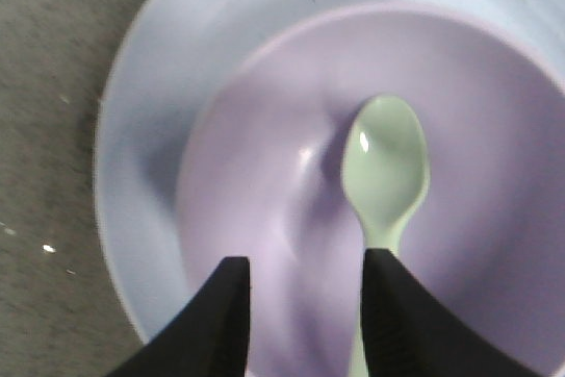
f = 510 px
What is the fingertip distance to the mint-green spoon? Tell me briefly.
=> roughly 87 mm
